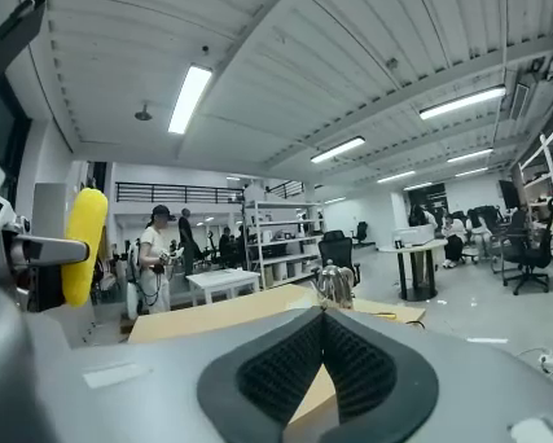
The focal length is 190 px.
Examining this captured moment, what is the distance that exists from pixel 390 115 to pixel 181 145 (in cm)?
343.7

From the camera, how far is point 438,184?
155.76 inches

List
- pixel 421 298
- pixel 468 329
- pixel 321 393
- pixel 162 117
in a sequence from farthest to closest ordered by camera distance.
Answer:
pixel 162 117
pixel 421 298
pixel 468 329
pixel 321 393

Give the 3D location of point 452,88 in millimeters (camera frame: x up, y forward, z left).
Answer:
(1869, 1642, -2313)

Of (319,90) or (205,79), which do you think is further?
(319,90)

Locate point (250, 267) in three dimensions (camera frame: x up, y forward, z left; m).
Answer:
(-0.956, 4.143, 0.555)

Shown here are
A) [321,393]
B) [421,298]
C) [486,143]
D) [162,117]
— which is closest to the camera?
[321,393]

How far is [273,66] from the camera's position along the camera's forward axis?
177.2cm

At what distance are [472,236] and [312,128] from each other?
3.928 metres

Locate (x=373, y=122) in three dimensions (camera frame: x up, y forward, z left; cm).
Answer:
(170.2, 279.4, -158.1)

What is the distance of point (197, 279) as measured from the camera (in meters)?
2.042

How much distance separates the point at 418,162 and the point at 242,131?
441.3cm

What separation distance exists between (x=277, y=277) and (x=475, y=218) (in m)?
4.259

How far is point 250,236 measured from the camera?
4366 mm

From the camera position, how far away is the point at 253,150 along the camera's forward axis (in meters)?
3.845

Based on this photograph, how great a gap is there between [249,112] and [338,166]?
2.899m

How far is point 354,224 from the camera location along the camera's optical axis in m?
5.266

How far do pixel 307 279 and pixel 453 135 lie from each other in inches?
177.29

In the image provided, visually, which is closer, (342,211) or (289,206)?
(289,206)

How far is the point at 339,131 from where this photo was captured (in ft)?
9.141

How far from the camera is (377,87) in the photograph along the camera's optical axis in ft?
6.420

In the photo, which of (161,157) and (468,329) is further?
(161,157)

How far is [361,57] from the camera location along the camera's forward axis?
1.538 m
